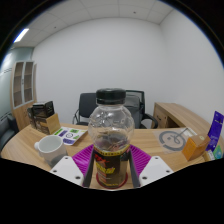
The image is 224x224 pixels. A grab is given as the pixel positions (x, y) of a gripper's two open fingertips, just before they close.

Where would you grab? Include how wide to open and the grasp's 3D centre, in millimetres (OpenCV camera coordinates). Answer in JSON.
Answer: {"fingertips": [[73, 139], [80, 142]], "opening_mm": 44, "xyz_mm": [-156, 128, 348]}

